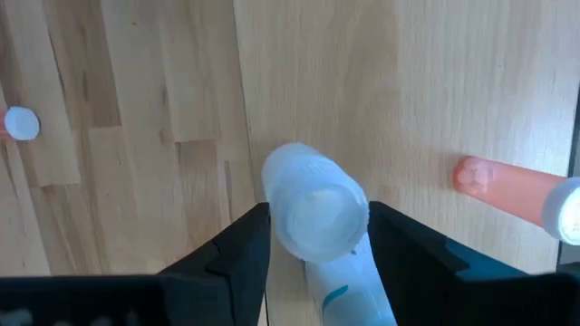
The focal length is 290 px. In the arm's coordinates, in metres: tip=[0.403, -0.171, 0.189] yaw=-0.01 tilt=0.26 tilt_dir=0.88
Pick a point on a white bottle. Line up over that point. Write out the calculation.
White bottle: pixel (316, 215)
Spot straight below the gripper: (324, 213)
Gap right in the image ≈ -0.006 m
Gap up in the image ≈ 0.004 m
Image right, in the arm's axes = (cos(yaw), sin(yaw)) = (cos(-0.01), sin(-0.01)) = (1.000, -0.010)
Image up, in the arm's axes = (-sin(yaw), cos(yaw)) = (0.010, 1.000)
Move = gap right × image right + gap up × image up = -0.006 × (1.000, -0.010) + 0.004 × (0.010, 1.000) = (-0.006, 0.004) m
New position = tip + move = (0.403, -0.171) + (-0.006, 0.004) = (0.397, -0.167) m
Length of the move = √((-0.006)² + 0.004²) = 0.007 m
Lined up to begin with (within 0.02 m)? 0.007 < 0.02, so yes
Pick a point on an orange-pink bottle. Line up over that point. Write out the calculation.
Orange-pink bottle: pixel (507, 191)
Spot straight below the gripper: (324, 213)
Gap right in the image ≈ 0.095 m
Gap up in the image ≈ 0.001 m
Image right, in the arm's axes = (cos(yaw), sin(yaw)) = (cos(-0.01), sin(-0.01)) = (1.000, -0.010)
Image up, in the arm's axes = (-sin(yaw), cos(yaw)) = (0.010, 1.000)
Move = gap right × image right + gap up × image up = 0.095 × (1.000, -0.010) + 0.001 × (0.010, 1.000) = (0.095, 0.000) m
New position = tip + move = (0.403, -0.171) + (0.095, 0.000) = (0.498, -0.171) m
Length of the move = √(0.095² + 0.000²) = 0.095 m
Lined up to begin with (within 0.02 m)? 0.095 ≥ 0.02, so no
